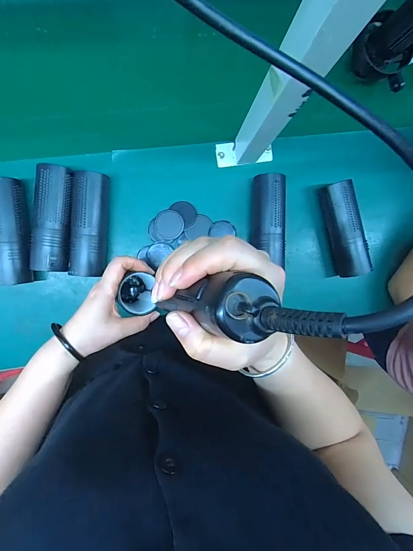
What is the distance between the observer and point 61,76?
1.711 ft

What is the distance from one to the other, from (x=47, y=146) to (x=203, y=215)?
333 millimetres

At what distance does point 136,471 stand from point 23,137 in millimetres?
606

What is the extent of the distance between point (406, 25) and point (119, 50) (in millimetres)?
448

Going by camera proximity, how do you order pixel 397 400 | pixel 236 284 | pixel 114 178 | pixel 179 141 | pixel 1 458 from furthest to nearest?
pixel 397 400, pixel 179 141, pixel 114 178, pixel 1 458, pixel 236 284

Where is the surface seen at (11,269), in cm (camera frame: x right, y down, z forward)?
(-30.2, -0.9, 46.3)

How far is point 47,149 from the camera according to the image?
0.571 meters

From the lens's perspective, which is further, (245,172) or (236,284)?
(245,172)

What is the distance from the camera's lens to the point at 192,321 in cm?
17.7

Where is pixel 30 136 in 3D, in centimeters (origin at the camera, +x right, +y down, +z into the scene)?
(-32.7, -25.9, 55.5)

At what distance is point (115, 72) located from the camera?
0.530 meters

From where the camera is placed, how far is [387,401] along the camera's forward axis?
1.380 m

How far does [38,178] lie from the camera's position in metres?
0.456

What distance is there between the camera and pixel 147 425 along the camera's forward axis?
21.5 cm

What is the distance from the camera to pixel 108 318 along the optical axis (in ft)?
1.131

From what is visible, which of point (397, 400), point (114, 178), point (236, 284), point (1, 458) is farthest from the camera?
point (397, 400)

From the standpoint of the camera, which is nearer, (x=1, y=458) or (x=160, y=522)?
(x=160, y=522)

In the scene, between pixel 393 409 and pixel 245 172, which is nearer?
pixel 245 172

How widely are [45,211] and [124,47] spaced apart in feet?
1.038

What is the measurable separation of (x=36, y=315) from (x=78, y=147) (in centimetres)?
32.5

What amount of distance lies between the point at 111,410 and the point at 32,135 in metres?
0.544

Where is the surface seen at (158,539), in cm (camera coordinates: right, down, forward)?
(-2.5, 13.9, 15.8)

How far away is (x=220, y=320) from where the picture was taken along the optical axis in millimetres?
147
